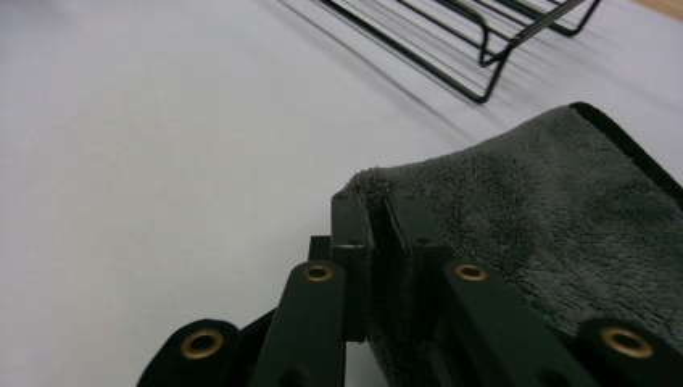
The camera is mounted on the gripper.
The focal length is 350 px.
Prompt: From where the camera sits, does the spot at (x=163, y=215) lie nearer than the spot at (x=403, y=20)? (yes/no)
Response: Yes.

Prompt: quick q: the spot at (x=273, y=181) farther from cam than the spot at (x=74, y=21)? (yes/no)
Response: No.

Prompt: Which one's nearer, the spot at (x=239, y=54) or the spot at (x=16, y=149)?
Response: spot at (x=16, y=149)

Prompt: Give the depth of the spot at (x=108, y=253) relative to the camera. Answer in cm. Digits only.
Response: 15.6

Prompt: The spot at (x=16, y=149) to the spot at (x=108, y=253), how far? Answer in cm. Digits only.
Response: 9.5

